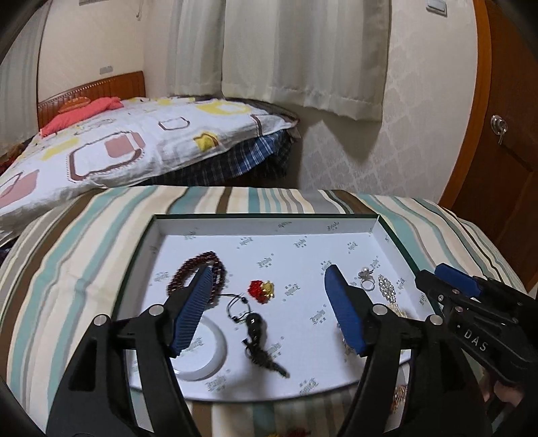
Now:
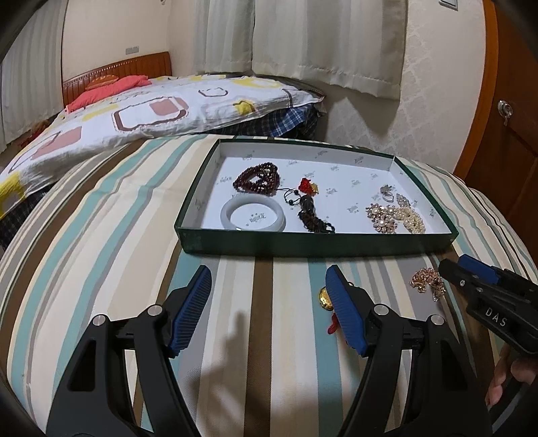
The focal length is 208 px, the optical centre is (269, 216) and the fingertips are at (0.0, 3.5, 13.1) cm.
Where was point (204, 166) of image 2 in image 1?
[135, 260]
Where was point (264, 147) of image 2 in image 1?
[210, 223]
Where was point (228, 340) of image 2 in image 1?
out of view
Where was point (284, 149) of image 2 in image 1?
[235, 224]
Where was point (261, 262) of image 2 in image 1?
[200, 405]
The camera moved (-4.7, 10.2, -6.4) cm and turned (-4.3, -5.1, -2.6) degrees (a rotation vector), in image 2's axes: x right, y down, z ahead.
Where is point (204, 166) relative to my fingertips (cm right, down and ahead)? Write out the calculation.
Same point in image 1: (135, 260)
Lens distortion: too large to triangulate
Estimated depth ≈ 26.0 cm
Right of the camera ≈ -8.5 cm
Down from the camera ≈ -6.6 cm
Offset = (right, down, depth) − fingertips = (-8.5, -6.6, 26.0) − (0.0, 3.5, 13.1) = (-8.5, -10.1, 12.9) cm
Between the fingers? no
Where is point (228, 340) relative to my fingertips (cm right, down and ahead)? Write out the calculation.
Same point in image 1: out of view, so can't triangulate
Estimated depth ≈ 13.2 cm
Right of the camera ≈ -3.0 cm
Down from the camera ≈ 9.2 cm
Offset = (right, down, depth) − fingertips = (-3.0, 9.2, 13.2) − (0.0, 3.5, 13.1) = (-3.0, 5.7, 0.1) cm
Between the fingers? no
